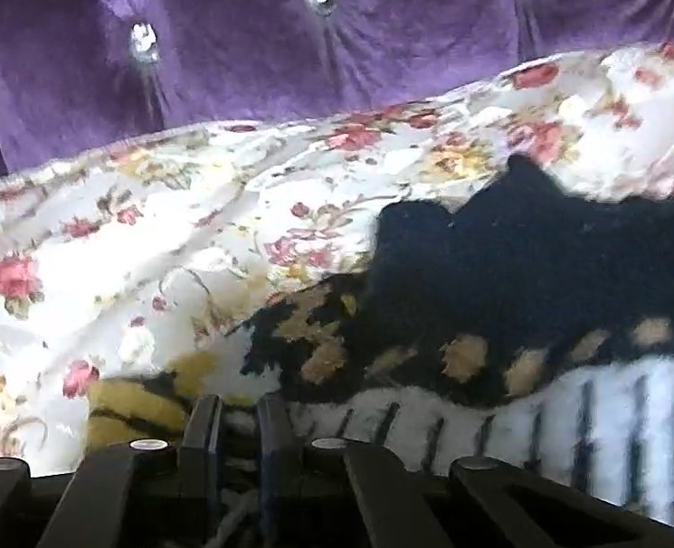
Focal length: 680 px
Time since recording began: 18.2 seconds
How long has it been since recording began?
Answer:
18.2 seconds
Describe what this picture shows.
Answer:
A black gripper is in front of a dark navy cloth and a patterned fabric with stripes and tan spots, lying on a white floral sheet against a purple tufted backing with shiny buttons.
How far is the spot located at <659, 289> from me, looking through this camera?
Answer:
Depth: 14.4 cm.
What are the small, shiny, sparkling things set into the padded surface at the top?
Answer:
Crystal-like buttons
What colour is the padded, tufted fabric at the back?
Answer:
Purple
